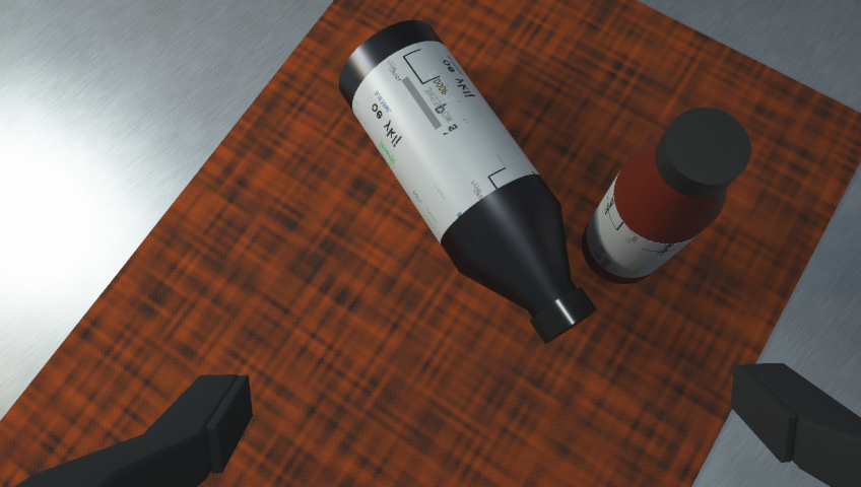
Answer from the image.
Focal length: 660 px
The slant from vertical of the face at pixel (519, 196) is 74 deg.
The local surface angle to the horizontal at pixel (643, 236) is 89 deg.
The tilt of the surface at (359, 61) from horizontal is 34 deg.
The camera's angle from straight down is 16 deg.
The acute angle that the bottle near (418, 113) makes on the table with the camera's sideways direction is 58 deg.
